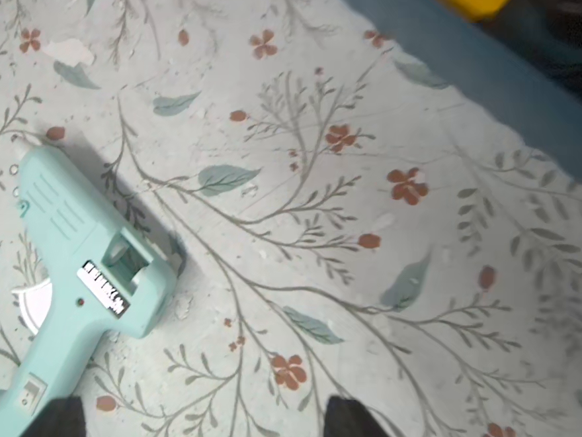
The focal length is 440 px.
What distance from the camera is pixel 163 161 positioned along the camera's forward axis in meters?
0.22

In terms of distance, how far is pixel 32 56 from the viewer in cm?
22.3

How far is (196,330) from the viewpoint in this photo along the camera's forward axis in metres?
0.22

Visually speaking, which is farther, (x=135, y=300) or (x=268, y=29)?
(x=268, y=29)

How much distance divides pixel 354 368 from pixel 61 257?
0.469ft

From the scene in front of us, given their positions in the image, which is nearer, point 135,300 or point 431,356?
point 135,300

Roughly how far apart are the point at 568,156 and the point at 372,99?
0.266 feet

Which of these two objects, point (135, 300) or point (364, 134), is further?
point (364, 134)

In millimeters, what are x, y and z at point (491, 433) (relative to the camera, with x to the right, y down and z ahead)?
(80, 82, 215)

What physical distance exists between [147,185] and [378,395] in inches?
5.56

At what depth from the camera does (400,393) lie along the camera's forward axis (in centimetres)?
21.6

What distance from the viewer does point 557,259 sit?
217 millimetres

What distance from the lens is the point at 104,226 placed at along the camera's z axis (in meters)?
0.20

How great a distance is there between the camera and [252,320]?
218 millimetres

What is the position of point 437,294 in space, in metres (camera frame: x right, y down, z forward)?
(0.061, 0.030, 0.217)

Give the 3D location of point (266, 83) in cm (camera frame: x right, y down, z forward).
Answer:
(-1.3, -6.4, 22.1)

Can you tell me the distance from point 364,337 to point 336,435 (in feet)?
0.40

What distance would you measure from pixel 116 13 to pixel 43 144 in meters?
0.08

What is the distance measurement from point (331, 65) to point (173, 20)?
0.09 m

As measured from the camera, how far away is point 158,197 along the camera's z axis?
220 mm

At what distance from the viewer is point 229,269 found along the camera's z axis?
21.9cm
